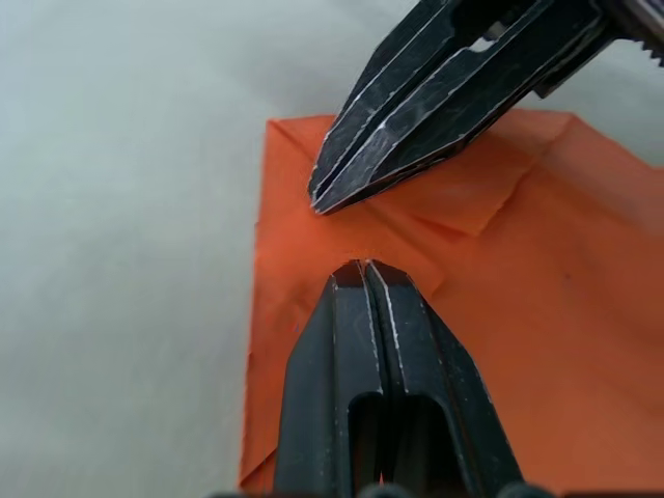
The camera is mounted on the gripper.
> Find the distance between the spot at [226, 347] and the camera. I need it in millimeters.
96 mm
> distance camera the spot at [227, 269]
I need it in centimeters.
10.8 cm
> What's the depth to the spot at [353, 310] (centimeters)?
6.8 cm
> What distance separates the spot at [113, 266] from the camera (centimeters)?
10.7 cm
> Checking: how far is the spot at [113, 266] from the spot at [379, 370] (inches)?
3.2 in
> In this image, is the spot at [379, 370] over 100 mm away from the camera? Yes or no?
no
